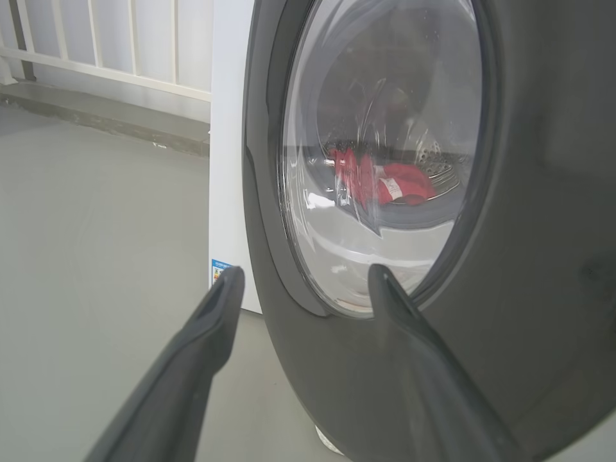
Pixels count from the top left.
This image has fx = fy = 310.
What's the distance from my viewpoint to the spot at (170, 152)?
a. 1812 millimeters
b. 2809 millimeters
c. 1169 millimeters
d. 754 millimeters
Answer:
c. 1169 millimeters
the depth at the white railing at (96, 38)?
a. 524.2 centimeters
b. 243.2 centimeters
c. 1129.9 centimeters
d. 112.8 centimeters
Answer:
d. 112.8 centimeters
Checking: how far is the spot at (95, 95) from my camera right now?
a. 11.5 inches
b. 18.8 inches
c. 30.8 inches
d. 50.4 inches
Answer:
d. 50.4 inches
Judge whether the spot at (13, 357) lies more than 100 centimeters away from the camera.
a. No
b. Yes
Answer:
a. No
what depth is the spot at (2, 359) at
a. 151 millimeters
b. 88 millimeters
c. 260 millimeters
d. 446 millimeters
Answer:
d. 446 millimeters
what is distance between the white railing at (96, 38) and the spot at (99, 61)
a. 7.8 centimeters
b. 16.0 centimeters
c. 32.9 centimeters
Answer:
a. 7.8 centimeters
